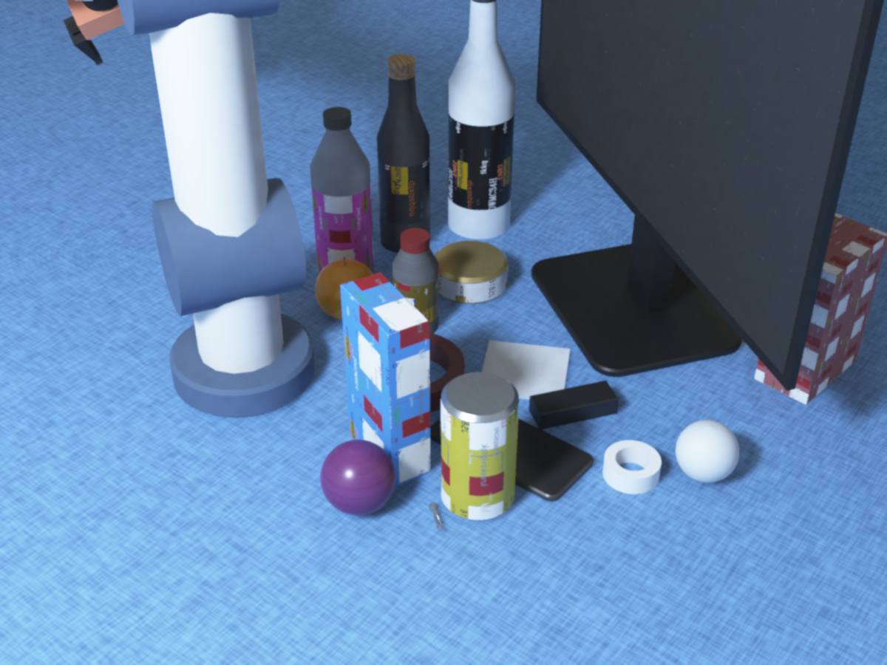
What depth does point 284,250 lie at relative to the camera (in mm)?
1091

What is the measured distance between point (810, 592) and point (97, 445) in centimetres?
65.9

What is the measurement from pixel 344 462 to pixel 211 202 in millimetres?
258

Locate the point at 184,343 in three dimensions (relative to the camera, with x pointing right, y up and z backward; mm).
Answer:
(-262, -12, -1201)

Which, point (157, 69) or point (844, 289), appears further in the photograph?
point (844, 289)

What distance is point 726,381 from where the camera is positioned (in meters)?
1.209

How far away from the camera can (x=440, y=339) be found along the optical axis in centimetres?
122.6

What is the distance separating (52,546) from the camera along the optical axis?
102.6 centimetres

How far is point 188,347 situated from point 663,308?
50.7cm

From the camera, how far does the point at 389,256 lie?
1.398 metres

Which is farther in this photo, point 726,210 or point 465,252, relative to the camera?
point 465,252

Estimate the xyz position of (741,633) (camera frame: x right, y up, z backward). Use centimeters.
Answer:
(23.9, -24.1, -95.1)

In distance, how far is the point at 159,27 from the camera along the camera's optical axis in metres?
0.950

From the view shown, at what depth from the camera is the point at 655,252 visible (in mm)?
1241

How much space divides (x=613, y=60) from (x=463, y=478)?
1.592 feet

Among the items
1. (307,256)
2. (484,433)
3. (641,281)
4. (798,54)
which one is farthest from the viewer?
(307,256)

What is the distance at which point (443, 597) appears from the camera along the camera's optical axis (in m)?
0.981

